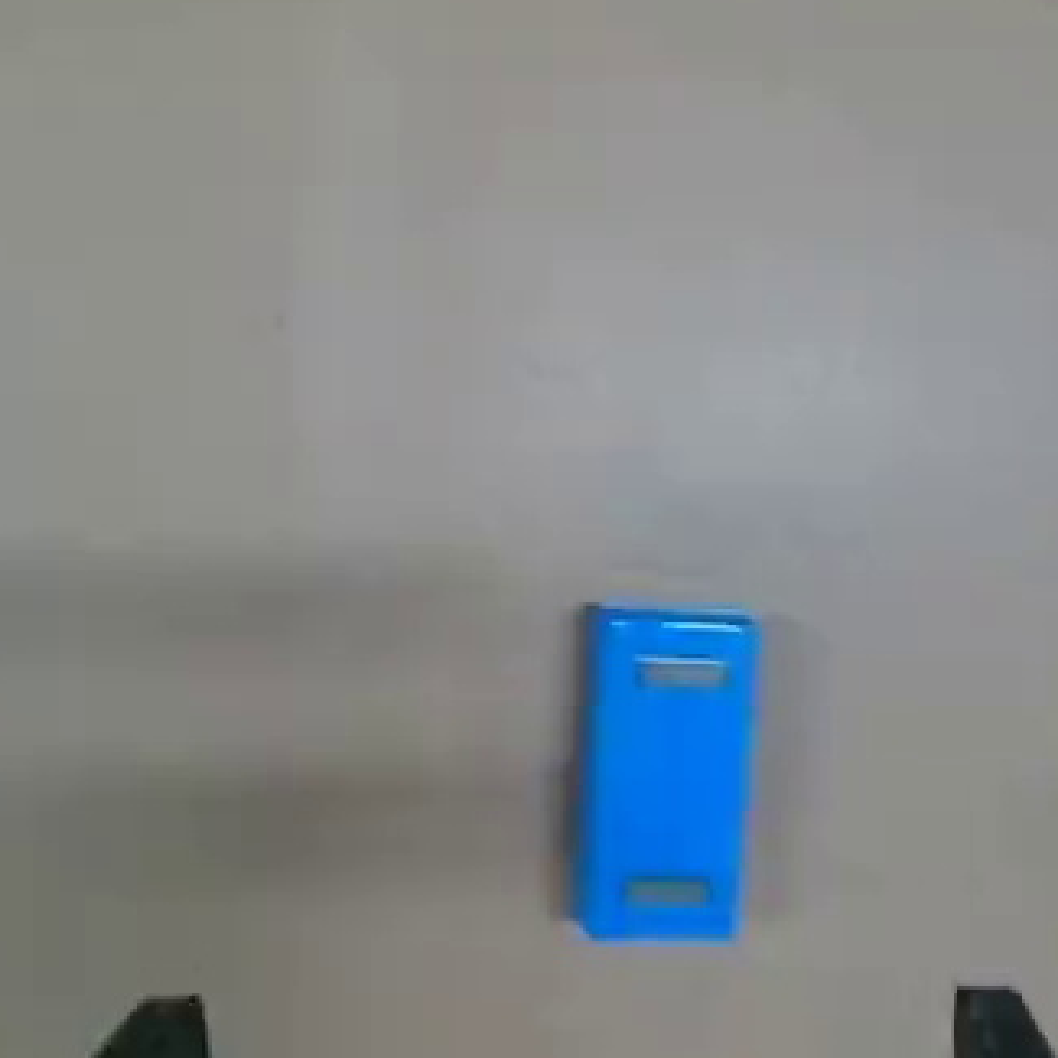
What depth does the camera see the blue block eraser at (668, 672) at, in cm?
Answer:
40.7 centimetres
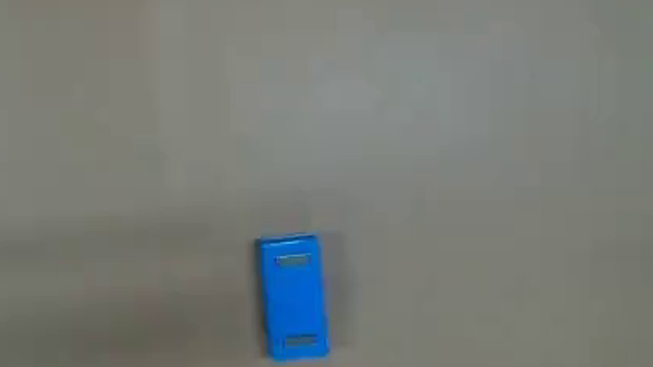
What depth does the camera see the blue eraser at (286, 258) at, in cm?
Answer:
53.4 centimetres
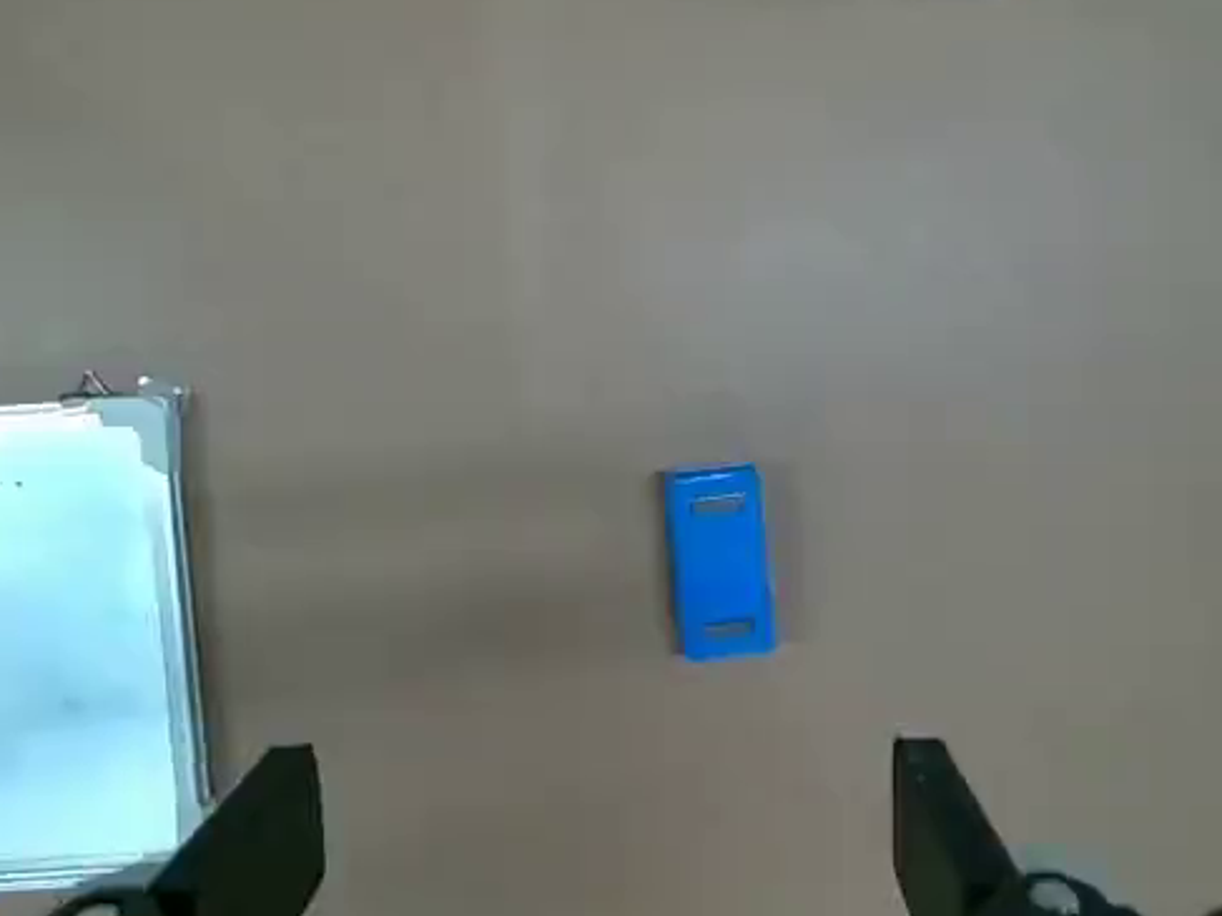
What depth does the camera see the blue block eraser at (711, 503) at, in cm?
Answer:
54.6 centimetres
